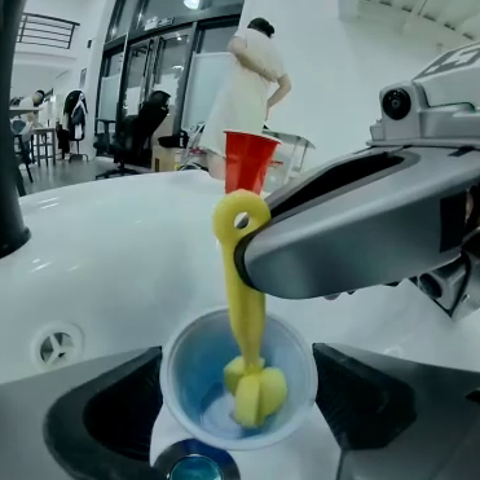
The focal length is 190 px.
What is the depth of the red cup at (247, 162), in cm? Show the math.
Real size ≈ 5.5 cm
Endpoints: (225, 162), (271, 162)
Size in pixels = 271 − 225 = 46 px
Depth = focal length × real size ÷ size in pixels = 190 × 5.5 ÷ 46 = 22.7 cm
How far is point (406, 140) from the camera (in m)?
0.07
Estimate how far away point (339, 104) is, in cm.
163.5
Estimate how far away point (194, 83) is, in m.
2.44
